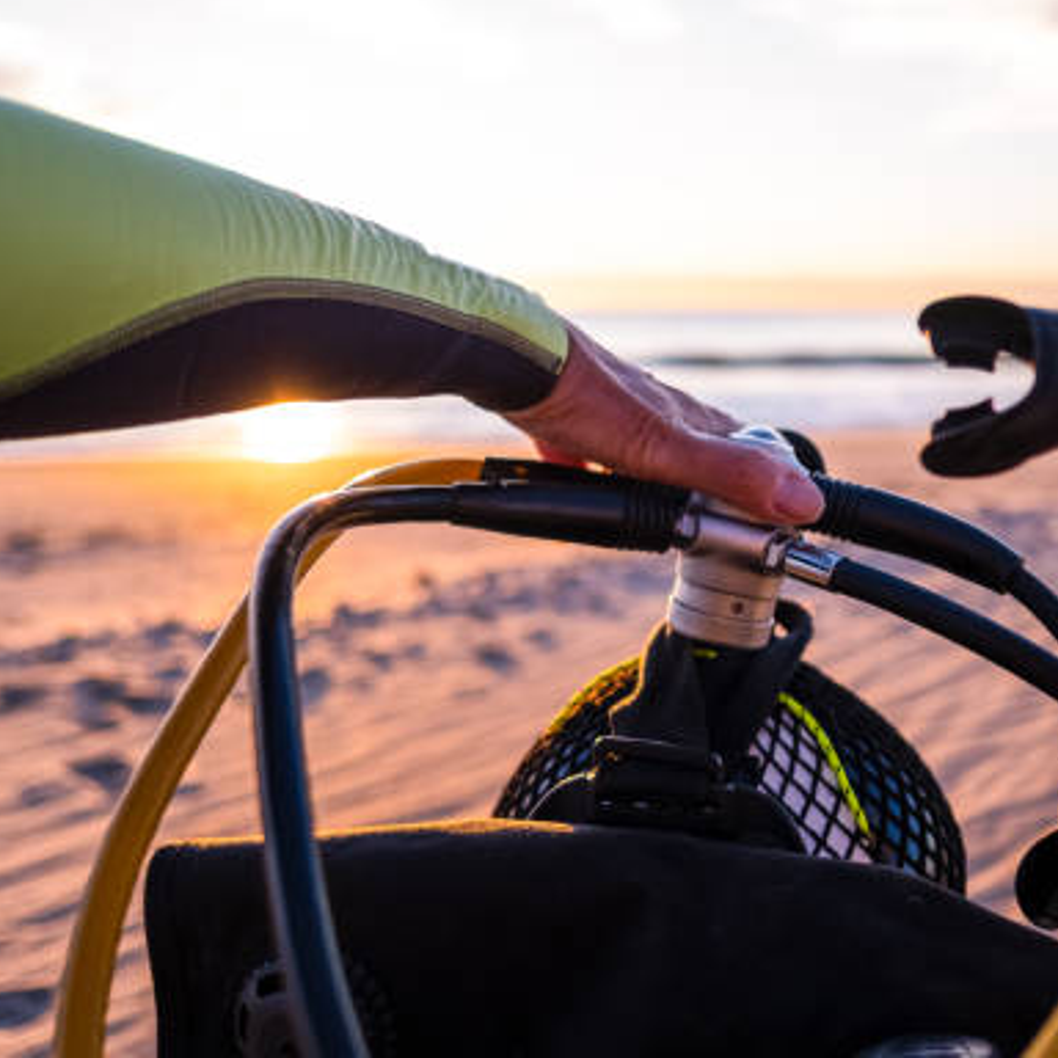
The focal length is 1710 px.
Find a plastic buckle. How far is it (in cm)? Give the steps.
Position in the image: (657, 756)
Endpoints: (596, 745), (720, 764)
Apparent size = √((720 - 596)² + (764 - 745)²) = 125 px
True size ≈ 4.6 cm
Distance = focal length × true size / apparent size = 1710 × 4.6 / 125 = 62.9 cm
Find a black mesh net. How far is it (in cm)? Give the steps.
Position in the image: (797, 767)
Endpoints: (549, 728), (946, 805)
Apparent size = √((946 - 549)² + (805 - 728)²) = 404 px
True size ≈ 16.9 cm
Distance = focal length × true size / apparent size = 1710 × 16.9 / 404 = 71.5 cm
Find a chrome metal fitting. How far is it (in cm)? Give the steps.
Position in the image: (728, 566)
Endpoints: (712, 643), (759, 428)
Apparent size = √((759 - 712)² + (643 - 428)²) = 220 px
True size ≈ 8.2 cm
Distance = focal length × true size / apparent size = 1710 × 8.2 / 220 = 63.7 cm
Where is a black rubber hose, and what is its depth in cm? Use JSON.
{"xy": [951, 555], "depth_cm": 66.6}
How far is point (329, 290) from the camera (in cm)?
62.7
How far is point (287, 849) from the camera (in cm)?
47.9
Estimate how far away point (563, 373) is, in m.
0.68
